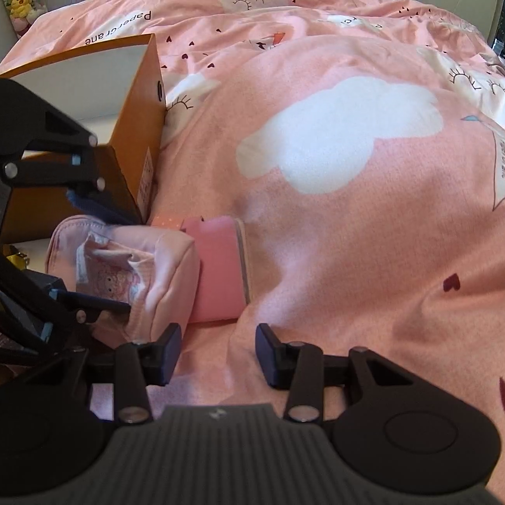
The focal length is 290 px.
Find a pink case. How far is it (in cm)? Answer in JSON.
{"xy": [220, 268], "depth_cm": 18.5}
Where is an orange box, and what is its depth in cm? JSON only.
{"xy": [142, 117], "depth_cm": 23.1}
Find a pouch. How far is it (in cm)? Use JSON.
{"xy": [166, 264], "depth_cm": 16.7}
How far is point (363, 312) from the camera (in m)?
0.134
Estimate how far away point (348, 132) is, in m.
0.152
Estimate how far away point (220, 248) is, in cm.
18.8
